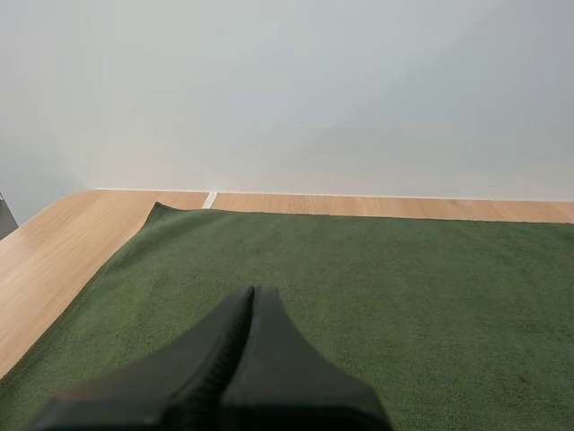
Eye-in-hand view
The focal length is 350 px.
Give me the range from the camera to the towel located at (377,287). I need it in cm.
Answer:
Approximately 32.2 cm.
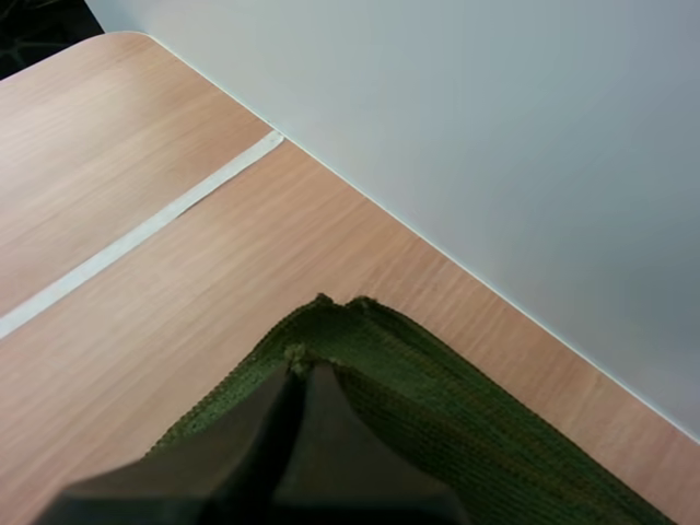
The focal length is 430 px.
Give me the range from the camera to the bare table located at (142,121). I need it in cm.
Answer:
Approximately 27.9 cm.
